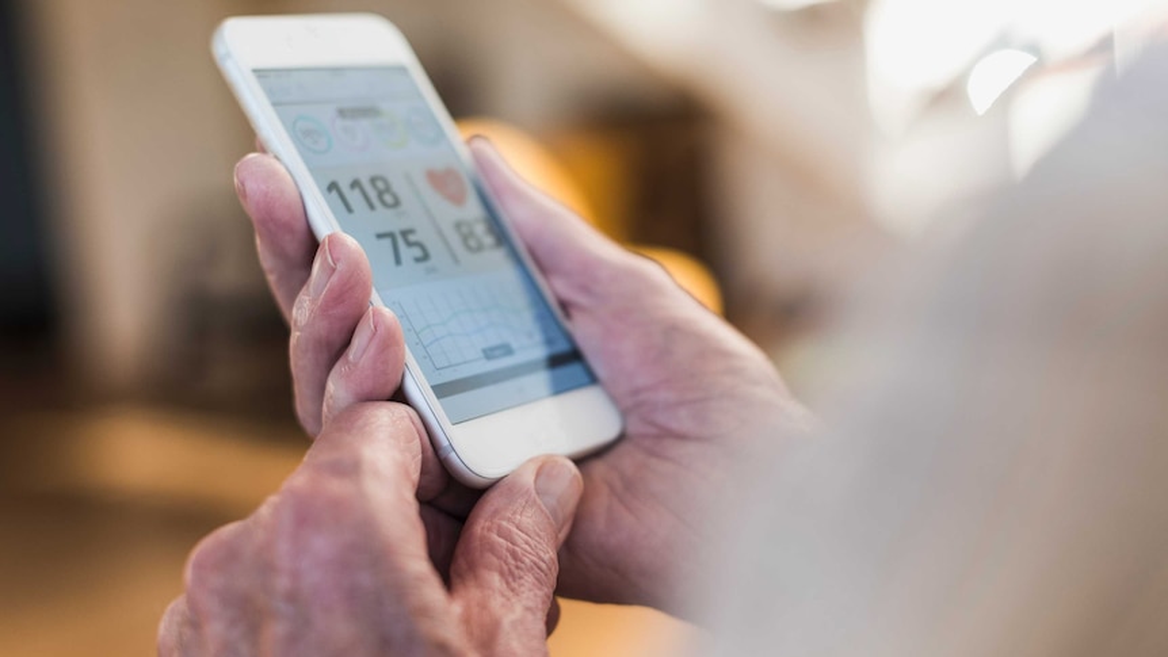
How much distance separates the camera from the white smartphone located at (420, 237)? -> 0.428m
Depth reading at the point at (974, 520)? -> 0.262m
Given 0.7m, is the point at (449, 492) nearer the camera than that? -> yep
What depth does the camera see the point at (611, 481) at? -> 0.433m
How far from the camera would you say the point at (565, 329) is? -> 0.458m
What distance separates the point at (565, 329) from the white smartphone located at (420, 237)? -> 0.053m
